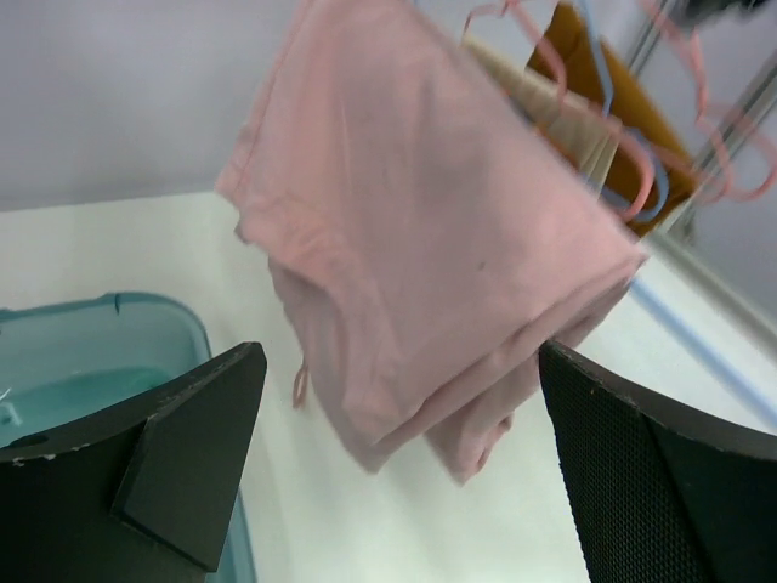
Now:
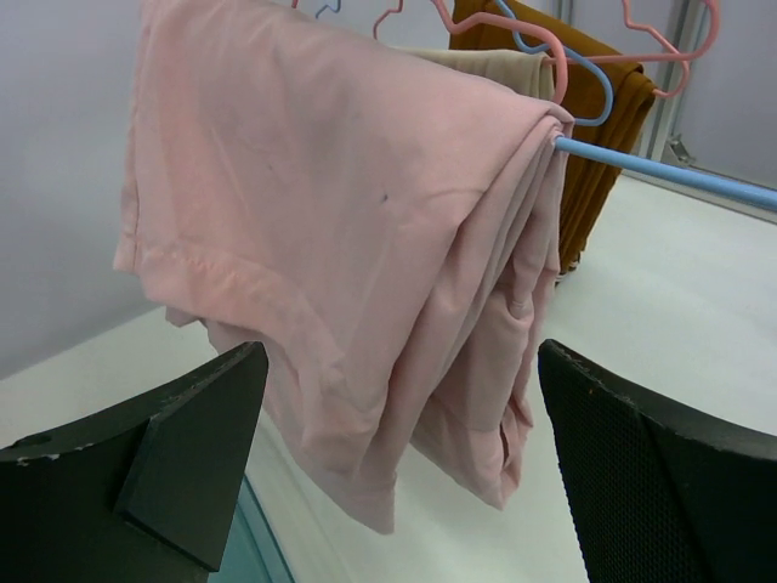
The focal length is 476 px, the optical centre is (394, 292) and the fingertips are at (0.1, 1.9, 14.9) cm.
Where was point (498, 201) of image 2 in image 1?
[567, 309]
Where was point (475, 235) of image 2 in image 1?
[540, 326]
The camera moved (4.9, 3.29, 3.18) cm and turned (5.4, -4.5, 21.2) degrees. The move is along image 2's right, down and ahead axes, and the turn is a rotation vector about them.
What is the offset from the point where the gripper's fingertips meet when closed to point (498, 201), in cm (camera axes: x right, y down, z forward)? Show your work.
Same point in image 1: (567, 309)
Lens distortion: small
With the camera's turn undone = (567, 309) rotated by (-5.4, 4.5, -21.2) degrees = (613, 281)
Shift in x = 613 - 498 = 115 px
Pixels from centre = 613 - 394 = 219 px
Depth = (focal length * move right - pixels from centre * move ahead) / shift = (476 * 4.9 - 219 * 3.18) / 115 = (2332.4 - 696.42) / 115 = 1635.98 / 115 = 14.2 cm
Right of the camera = (x - centre x) * depth / focal length = (498 - 394) * 14.2 / 476 = 3.1 cm
Down from the camera = (y - centre y) * depth / focal length = (201 - 292) * 14.2 / 476 = -2.7 cm
Offset = (right, down, depth) - fingertips = (3.1, -2.7, 14.2) - (0.1, 1.9, 14.9) = (3.0, -4.6, -0.7) cm
Is that point where the fingertips would close? no
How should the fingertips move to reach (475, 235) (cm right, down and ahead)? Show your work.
Same point in image 1: (540, 326)
Lens distortion: small
With the camera's turn undone = (540, 326) rotated by (-5.4, 4.5, -21.2) degrees = (593, 308)
Shift in x = 593 - 475 = 118 px
Pixels from centre = 593 - 394 = 199 px
Depth = (focal length * move right - pixels from centre * move ahead) / shift = (476 * 4.9 - 199 * 3.18) / 118 = (2332.4 - 632.82) / 118 = 1699.58 / 118 = 14.4 cm
Right of the camera = (x - centre x) * depth / focal length = (475 - 394) * 14.4 / 476 = 2.5 cm
Down from the camera = (y - centre y) * depth / focal length = (235 - 292) * 14.4 / 476 = -1.7 cm
Offset = (right, down, depth) - fingertips = (2.5, -1.7, 14.4) - (0.1, 1.9, 14.9) = (2.4, -3.6, -0.5) cm
Is that point where the fingertips would close? no
